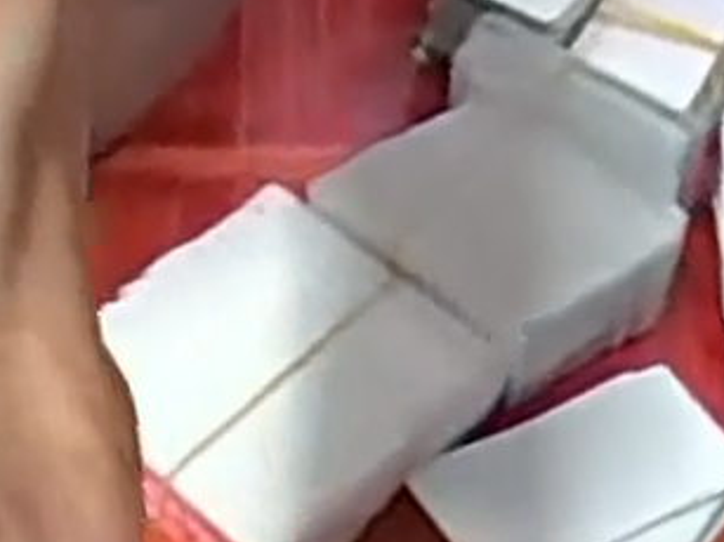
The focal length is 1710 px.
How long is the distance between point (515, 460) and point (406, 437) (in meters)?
0.025

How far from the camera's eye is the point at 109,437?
0.116 meters

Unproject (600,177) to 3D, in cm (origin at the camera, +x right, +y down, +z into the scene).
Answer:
(4.9, -1.9, 36.1)

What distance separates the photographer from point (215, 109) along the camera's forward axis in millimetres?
405

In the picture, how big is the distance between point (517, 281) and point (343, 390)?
43mm

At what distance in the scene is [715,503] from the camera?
0.339 metres

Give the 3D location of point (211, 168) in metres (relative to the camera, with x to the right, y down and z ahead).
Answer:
(-0.035, -0.024, 0.394)

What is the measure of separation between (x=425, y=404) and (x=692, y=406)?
57 mm

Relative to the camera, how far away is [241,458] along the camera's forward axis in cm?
31.7

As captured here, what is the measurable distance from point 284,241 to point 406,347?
3.5 cm

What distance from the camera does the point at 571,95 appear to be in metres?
0.377

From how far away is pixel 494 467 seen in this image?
0.340m

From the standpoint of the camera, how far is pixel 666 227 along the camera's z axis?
0.353m

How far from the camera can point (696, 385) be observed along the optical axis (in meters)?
0.364

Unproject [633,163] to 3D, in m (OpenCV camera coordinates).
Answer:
(0.055, -0.022, 0.363)

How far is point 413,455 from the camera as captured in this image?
13.07 inches

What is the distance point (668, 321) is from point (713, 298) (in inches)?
0.43
